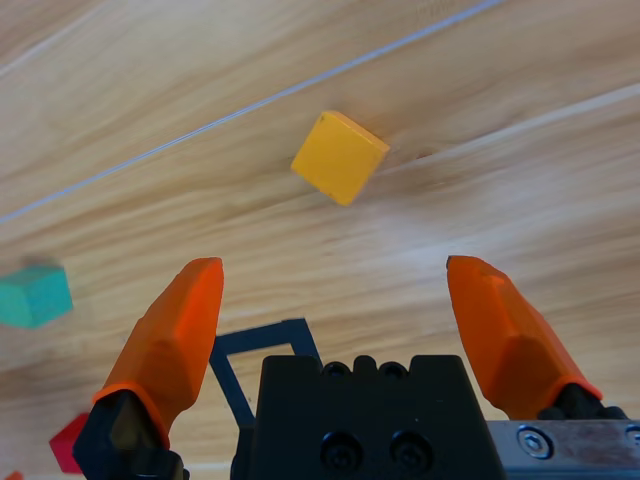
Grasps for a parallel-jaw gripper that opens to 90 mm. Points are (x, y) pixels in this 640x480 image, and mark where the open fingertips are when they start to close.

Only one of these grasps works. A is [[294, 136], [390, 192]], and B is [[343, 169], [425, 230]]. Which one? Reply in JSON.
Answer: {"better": "A", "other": "finger_hits_object"}

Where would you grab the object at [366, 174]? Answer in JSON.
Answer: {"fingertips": [[305, 126], [389, 184]]}

